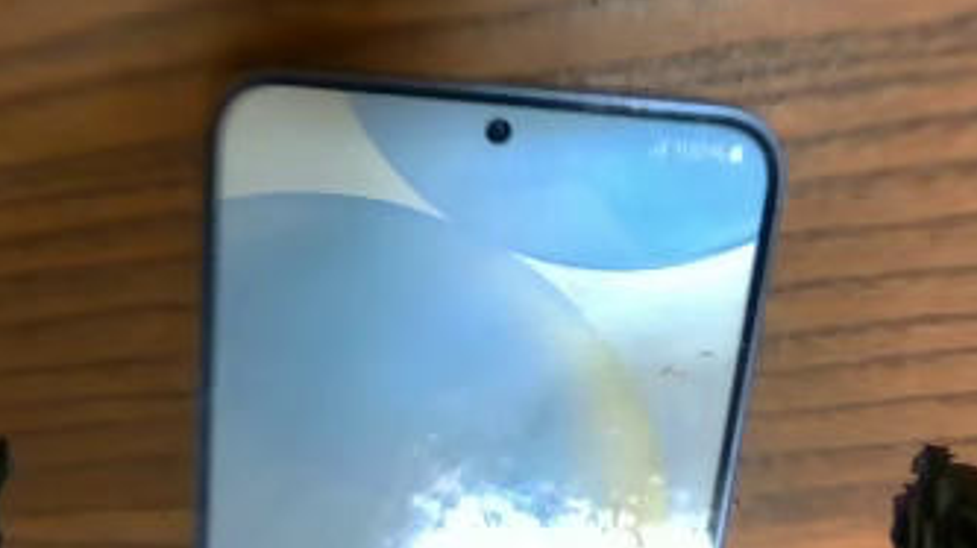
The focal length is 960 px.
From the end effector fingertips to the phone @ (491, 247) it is 4 cm.
